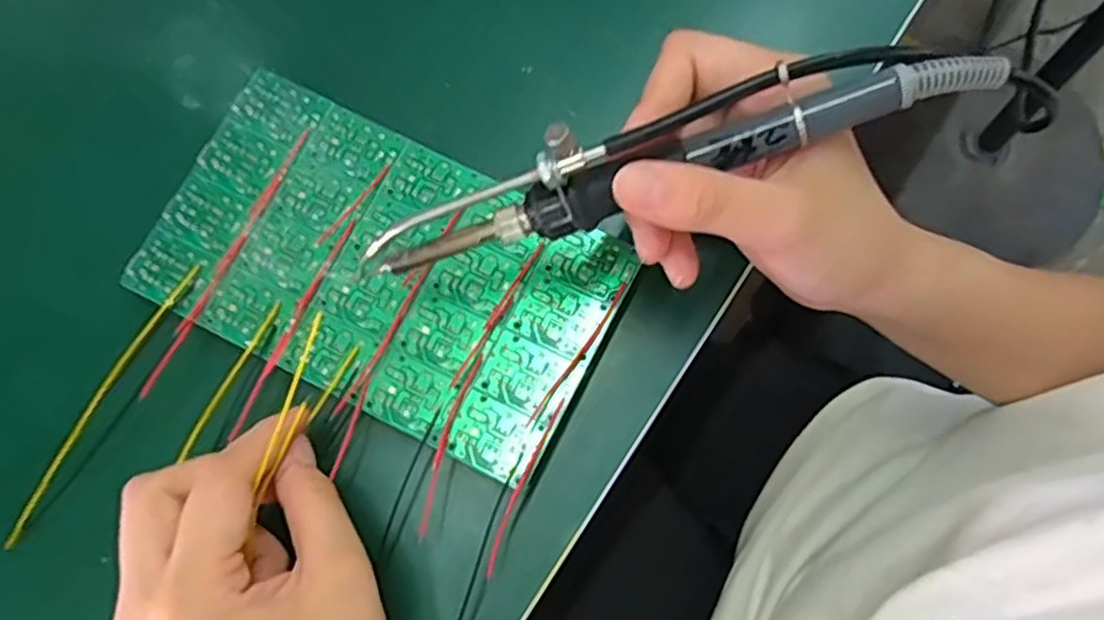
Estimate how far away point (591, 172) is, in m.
0.217
